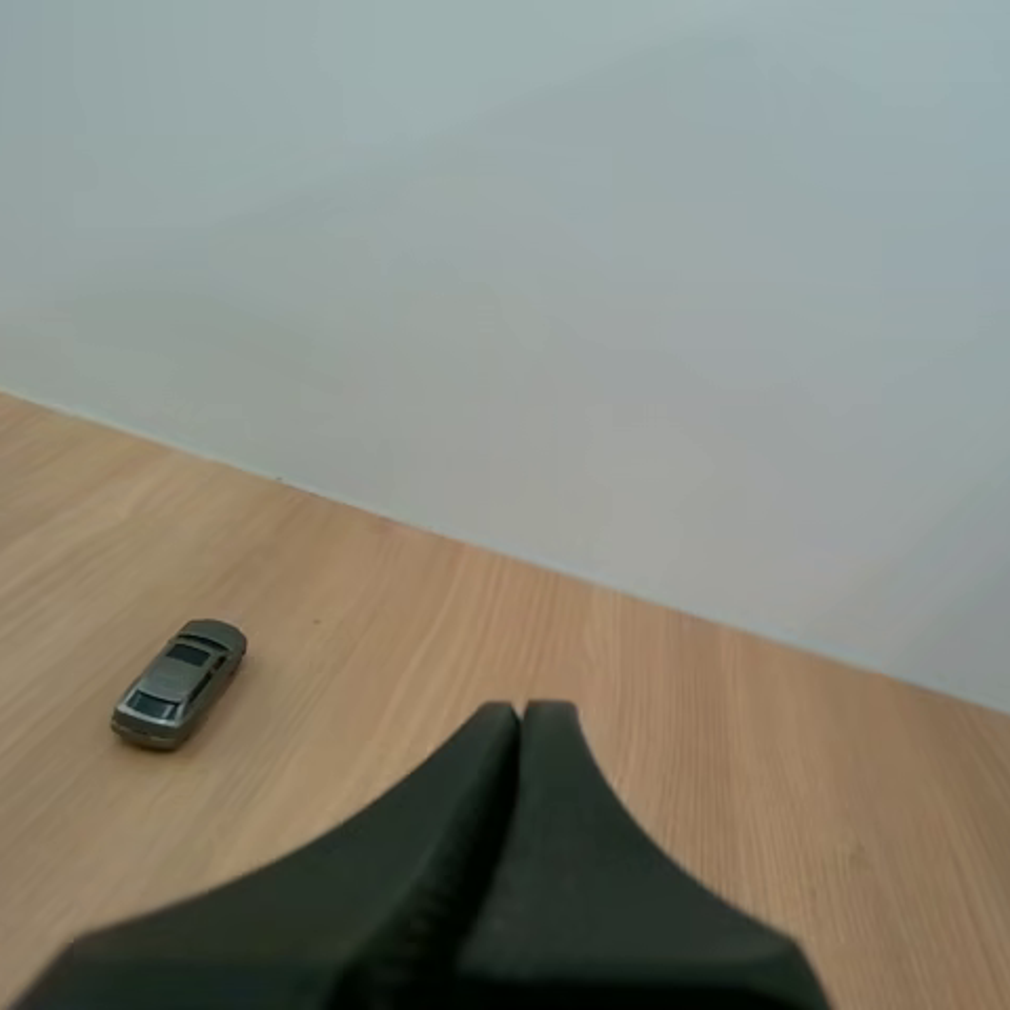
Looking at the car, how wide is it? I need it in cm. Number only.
2.7
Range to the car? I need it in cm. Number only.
29.2
